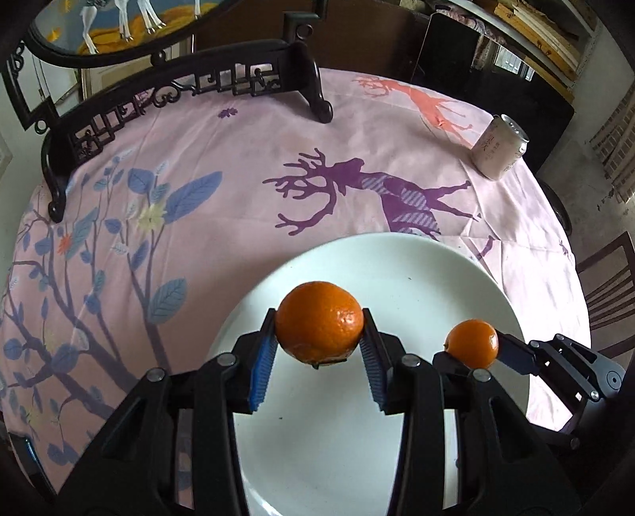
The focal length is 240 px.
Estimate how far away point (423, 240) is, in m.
0.17
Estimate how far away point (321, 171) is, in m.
0.23
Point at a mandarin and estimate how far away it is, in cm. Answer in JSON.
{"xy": [318, 318], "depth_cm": 9.4}
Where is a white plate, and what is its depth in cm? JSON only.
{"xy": [318, 450], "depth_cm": 12.2}
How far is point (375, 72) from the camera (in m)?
0.74
